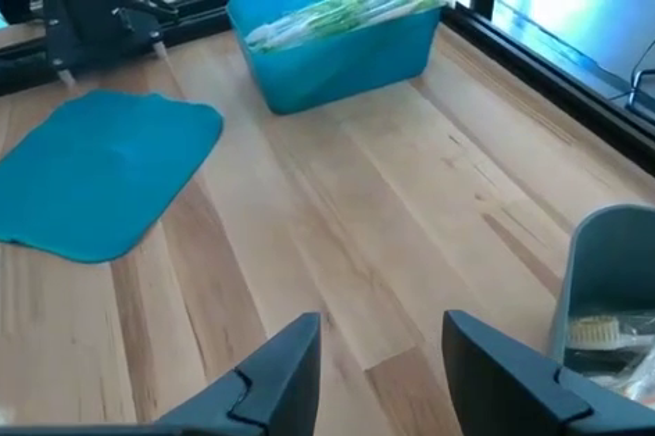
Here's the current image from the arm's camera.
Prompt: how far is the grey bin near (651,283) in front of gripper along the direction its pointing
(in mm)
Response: ~134 millimetres.

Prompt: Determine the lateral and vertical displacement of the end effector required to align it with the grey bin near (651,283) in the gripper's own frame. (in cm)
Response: Right 16.1 centimetres, down 5.1 centimetres.

